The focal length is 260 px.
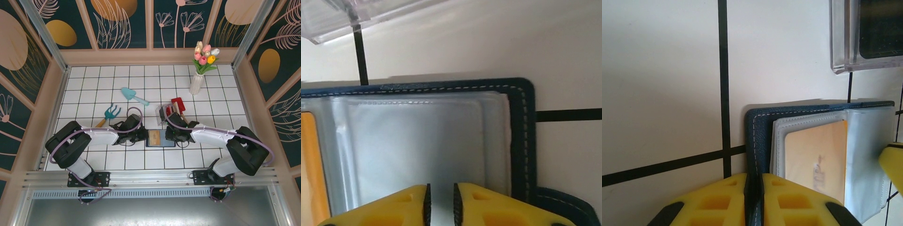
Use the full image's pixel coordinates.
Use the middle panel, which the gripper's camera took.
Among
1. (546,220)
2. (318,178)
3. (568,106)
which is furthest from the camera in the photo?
(318,178)

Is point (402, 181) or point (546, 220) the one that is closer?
point (546, 220)

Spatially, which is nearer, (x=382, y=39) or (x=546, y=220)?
(x=546, y=220)

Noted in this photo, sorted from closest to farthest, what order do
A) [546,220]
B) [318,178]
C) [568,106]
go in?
1. [546,220]
2. [568,106]
3. [318,178]

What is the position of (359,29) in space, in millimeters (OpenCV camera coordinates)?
(-38, -35, 104)

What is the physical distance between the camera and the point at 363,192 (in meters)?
0.114

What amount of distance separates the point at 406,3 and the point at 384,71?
0.093 ft

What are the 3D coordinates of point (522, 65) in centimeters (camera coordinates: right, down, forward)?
(2.5, -1.7, 9.1)

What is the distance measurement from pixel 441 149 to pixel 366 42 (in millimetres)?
54

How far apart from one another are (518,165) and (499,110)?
0.070 feet

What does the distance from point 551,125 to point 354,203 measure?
0.298ft

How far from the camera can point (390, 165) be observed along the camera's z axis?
10.8 centimetres

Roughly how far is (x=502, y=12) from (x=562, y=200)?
0.228 feet

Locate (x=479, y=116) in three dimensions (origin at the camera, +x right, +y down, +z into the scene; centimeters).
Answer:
(1.0, 0.1, 9.8)

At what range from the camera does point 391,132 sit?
10.6 centimetres

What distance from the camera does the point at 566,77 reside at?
0.089 meters

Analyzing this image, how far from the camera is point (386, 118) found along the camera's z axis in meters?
0.106

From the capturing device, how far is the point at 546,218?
67 millimetres

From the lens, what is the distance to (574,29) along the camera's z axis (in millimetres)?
85

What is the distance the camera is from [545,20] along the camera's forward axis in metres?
0.087

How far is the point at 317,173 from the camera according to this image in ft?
0.376
